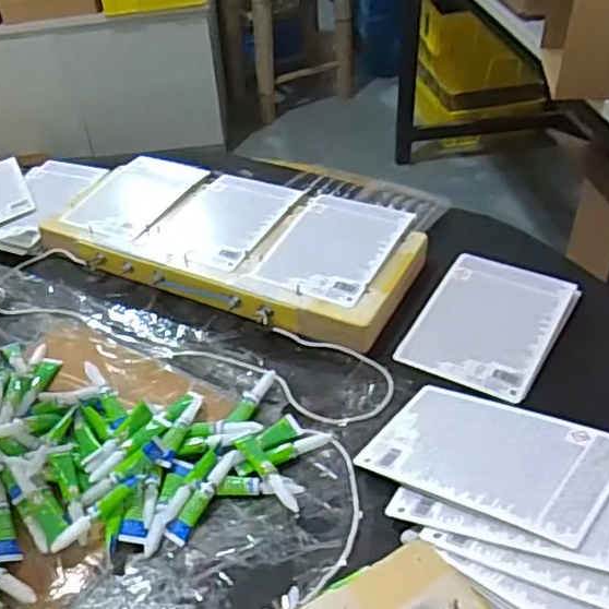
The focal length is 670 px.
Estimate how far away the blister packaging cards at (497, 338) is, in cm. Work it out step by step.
Opposite edges: (427, 301), (553, 347)
True size ≈ 12.9 cm
Apparent size = √((553 - 427)² + (347 - 301)²) = 134 px
Depth = focal length × true size / apparent size = 670 × 12.9 / 134 = 64.5 cm
